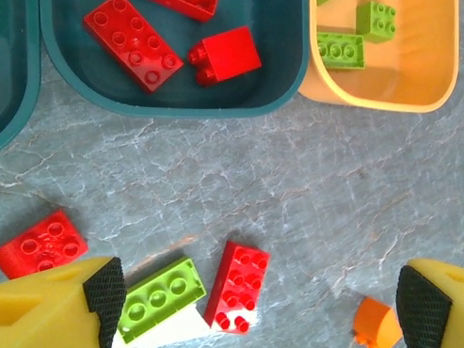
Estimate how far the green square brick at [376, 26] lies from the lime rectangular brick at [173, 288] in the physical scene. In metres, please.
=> The distance of the lime rectangular brick at [173, 288] from the green square brick at [376, 26] is about 0.285 m.
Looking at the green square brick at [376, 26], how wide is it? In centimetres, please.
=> A gripper closing on the green square brick at [376, 26] needs an opening of about 3.6 cm.
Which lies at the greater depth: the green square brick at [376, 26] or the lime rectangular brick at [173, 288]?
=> Between the green square brick at [376, 26] and the lime rectangular brick at [173, 288], the one lying at greater depth is the green square brick.
